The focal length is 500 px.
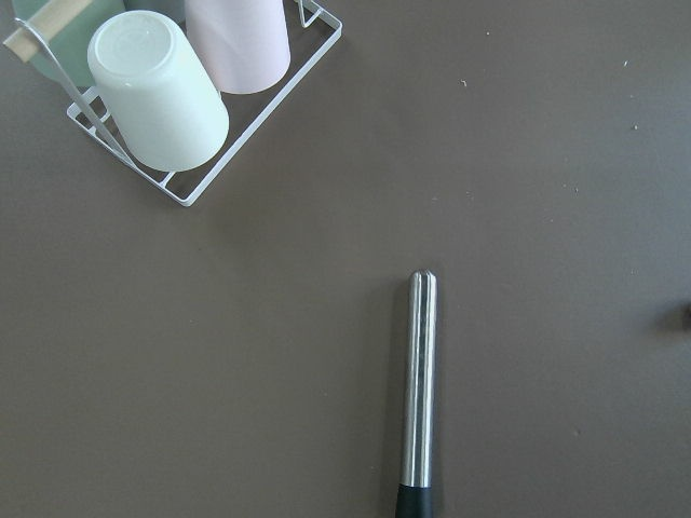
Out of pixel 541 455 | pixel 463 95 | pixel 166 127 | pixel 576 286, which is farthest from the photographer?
pixel 463 95

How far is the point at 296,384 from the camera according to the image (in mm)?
415

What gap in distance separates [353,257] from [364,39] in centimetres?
21.9

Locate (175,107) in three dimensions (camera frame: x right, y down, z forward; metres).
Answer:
(-0.105, -0.095, 0.308)

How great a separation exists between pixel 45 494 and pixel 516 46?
0.575 m

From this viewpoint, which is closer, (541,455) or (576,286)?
(541,455)

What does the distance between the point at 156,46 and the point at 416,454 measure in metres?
0.340

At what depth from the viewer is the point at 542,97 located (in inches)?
19.52

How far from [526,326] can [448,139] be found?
18.7 cm

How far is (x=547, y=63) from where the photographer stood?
50.5 centimetres

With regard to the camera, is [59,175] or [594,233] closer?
[59,175]

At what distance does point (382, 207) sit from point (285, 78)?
0.504 feet

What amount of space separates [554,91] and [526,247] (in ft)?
0.547

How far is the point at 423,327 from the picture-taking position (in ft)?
1.380

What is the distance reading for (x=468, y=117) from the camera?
0.484 metres

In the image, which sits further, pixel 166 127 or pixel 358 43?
pixel 358 43

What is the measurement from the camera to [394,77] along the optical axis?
48.5cm

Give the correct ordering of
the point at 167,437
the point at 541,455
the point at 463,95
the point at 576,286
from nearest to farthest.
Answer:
the point at 167,437 → the point at 541,455 → the point at 576,286 → the point at 463,95

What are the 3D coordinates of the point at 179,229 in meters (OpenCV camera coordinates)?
(-0.143, -0.028, 0.433)

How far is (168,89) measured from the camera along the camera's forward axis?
0.296 metres

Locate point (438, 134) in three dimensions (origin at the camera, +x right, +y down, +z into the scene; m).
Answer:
(0.088, -0.121, 0.477)

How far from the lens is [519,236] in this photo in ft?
1.517

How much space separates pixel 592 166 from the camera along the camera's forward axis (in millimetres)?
485
